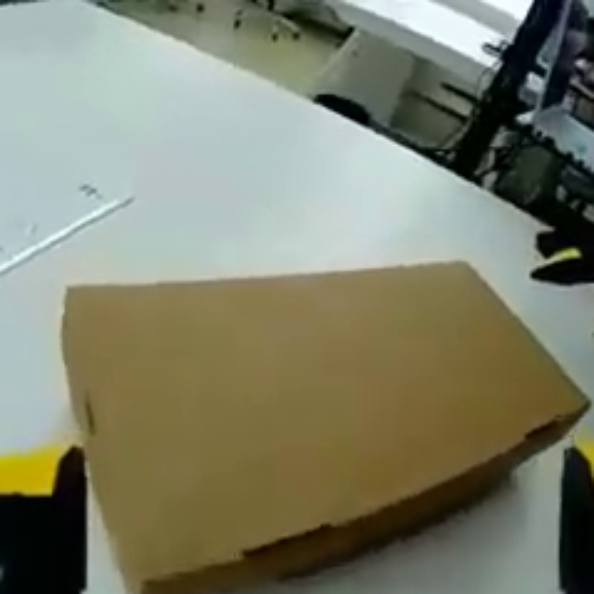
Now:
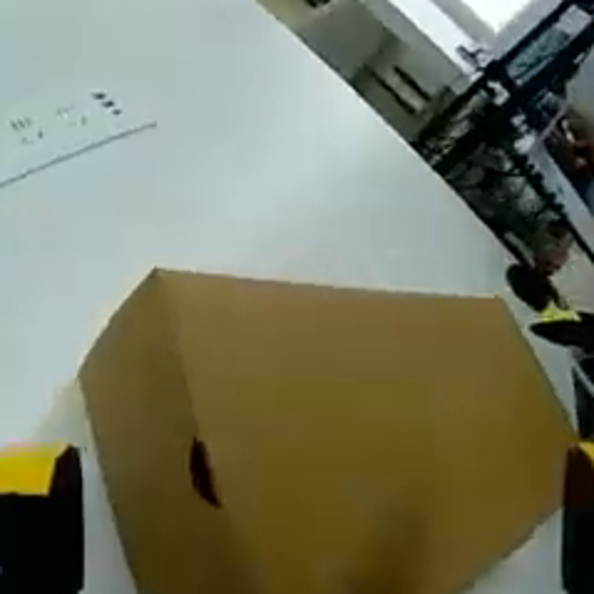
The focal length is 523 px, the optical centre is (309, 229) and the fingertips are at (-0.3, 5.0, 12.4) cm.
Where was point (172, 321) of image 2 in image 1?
[119, 324]
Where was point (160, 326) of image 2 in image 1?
[106, 329]
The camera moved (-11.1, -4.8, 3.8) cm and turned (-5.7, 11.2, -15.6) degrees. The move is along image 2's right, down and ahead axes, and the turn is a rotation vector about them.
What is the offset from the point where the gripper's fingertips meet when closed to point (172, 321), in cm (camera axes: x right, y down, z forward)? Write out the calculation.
Match in image 1: (119, 324)
Lens distortion: too large to triangulate
Depth by eye ~ 17.5 cm
Right of the camera ~ -4.7 cm
Down from the camera ~ 3.2 cm
Offset = (right, down, depth) - fingertips = (-4.7, 3.2, 17.5) - (-0.3, 5.0, 12.4) = (-4.4, -1.8, 5.1) cm
If I closed now, would that point be between the fingertips? no
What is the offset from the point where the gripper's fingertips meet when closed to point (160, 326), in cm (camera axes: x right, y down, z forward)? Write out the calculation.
Match in image 1: (106, 329)
Lens distortion: too large to triangulate
Depth by eye ~ 17.7 cm
Right of the camera ~ -5.3 cm
Down from the camera ~ 3.4 cm
Offset = (right, down, depth) - fingertips = (-5.3, 3.4, 17.7) - (-0.3, 5.0, 12.4) = (-5.0, -1.6, 5.3) cm
If I closed now, would that point be between the fingertips? no
